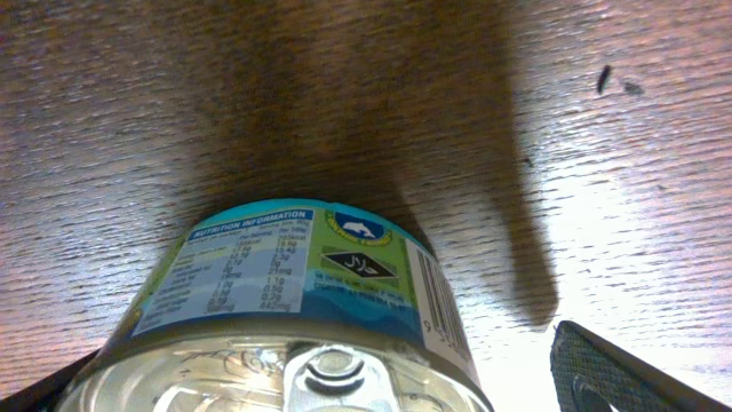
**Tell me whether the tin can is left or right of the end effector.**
Left.

